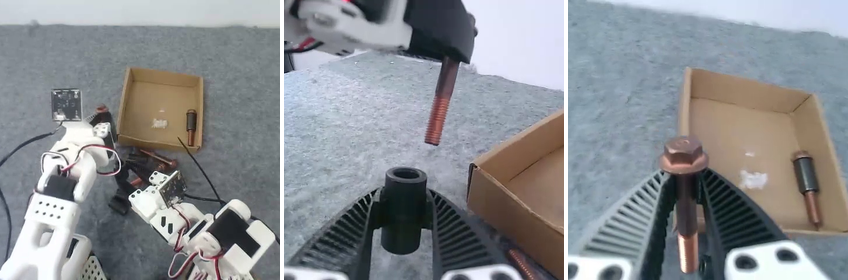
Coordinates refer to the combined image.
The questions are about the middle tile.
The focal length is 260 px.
depth of the black sleeve at pixel (404, 182)
Answer in a sentence.

The estimated depth of the black sleeve at pixel (404, 182) from the camera is 10.8 centimeters.

the depth at the spot at (404, 143)? Answer in a sentence.

The z-distance from the camera to the spot at (404, 143) is 28.9 centimeters.

What is the distance between the camera and the spot at (365, 164)? Answer in a sentence.

The spot at (365, 164) lies at roughly 25.7 centimeters from the camera.

What's the camera's distance to the spot at (536, 100)? Answer in a sentence.

The estimated depth of the spot at (536, 100) from the camera is 36.8 centimeters.

Estimate the depth separation of the spot at (319, 152) relative to the spot at (402, 228). Answer in a sentence.

Along the optical axis, the spot at (319, 152) is offset behind the spot at (402, 228) by 16.3 centimeters.

If I'm looking through this camera, how far away is the spot at (518, 170)? Answer in a sentence.

The spot at (518, 170) has a depth from the camera of 22.9 centimeters.

Less than 7.1 centimeters between the lens and the spot at (397, 205)? Return a boolean.

False

